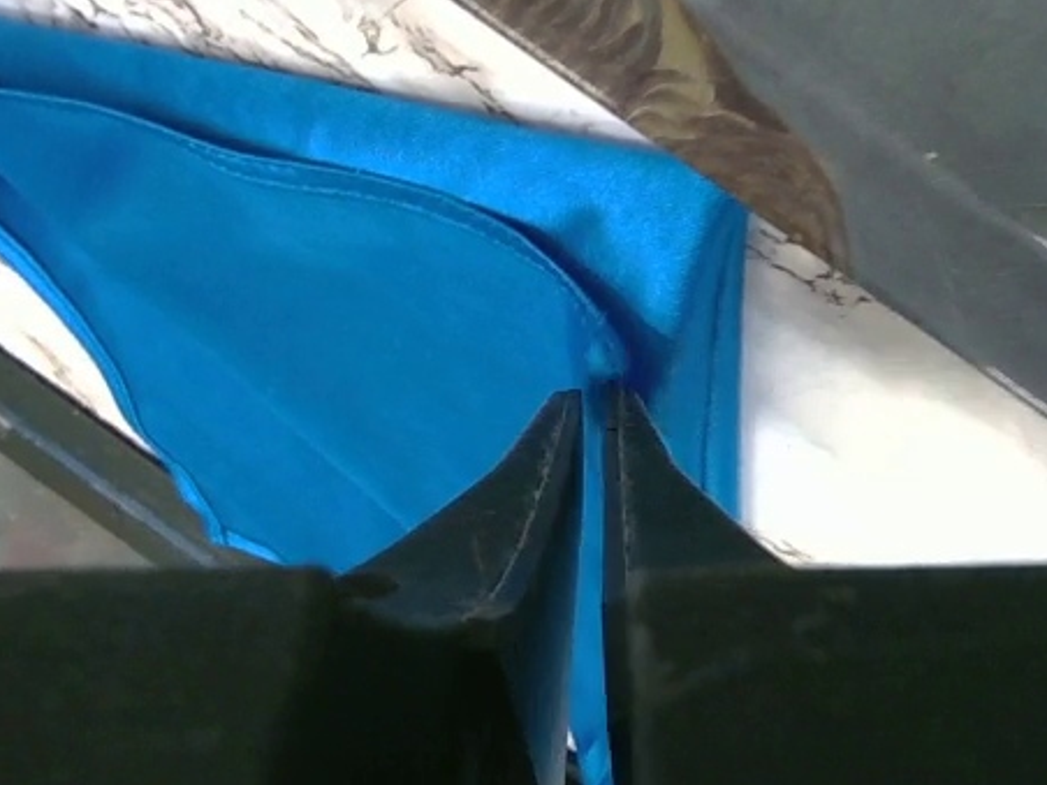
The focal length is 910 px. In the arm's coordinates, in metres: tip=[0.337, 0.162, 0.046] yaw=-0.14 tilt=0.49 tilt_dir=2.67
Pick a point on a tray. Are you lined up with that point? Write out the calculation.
Tray: pixel (978, 3)
Spot straight below the gripper: (642, 344)
Error right in the picture ≈ 0.041 m
Error up in the picture ≈ 0.067 m
Picture right, in the arm's axes = (cos(yaw), sin(yaw)) = (cos(-0.14), sin(-0.14)) = (0.990, -0.140)
Picture up, in the arm's axes = (-sin(yaw), cos(yaw)) = (0.140, 0.990)
Move = error right · picture right + error up · picture up = 0.041 · (0.990, -0.140) + 0.067 · (0.140, 0.990) = (0.050, 0.061) m
New position = tip + move = (0.337, 0.162) + (0.050, 0.061) = (0.387, 0.223) m
Length of the move = √(0.050² + 0.061²) = 0.079 m
Lined up (within 0.02 m)? 0.079 ≥ 0.02, so no
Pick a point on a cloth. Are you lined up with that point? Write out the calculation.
Cloth: pixel (330, 288)
Spot straight below the gripper: (642, 344)
Error right in the picture ≈ -0.083 m
Error up in the picture ≈ -0.024 m, ignoring height (the point only appears above the landing spot because of the viewpoint)
Picture right, in the arm's axes = (cos(yaw), sin(yaw)) = (cos(-0.14), sin(-0.14)) = (0.990, -0.140)
Picture up, in the arm's axes = (-sin(yaw), cos(yaw)) = (0.140, 0.990)
Move = error right · picture right + error up · picture up = -0.083 · (0.990, -0.140) + (-0.024) · (0.140, 0.990) = (-0.086, -0.012) m
New position = tip + move = (0.337, 0.162) + (-0.086, -0.012) = (0.251, 0.150) m
Length of the move = √((-0.086)² + (-0.012)²) = 0.087 m
Lined up (within 0.02 m)? 0.087 ≥ 0.02, so no
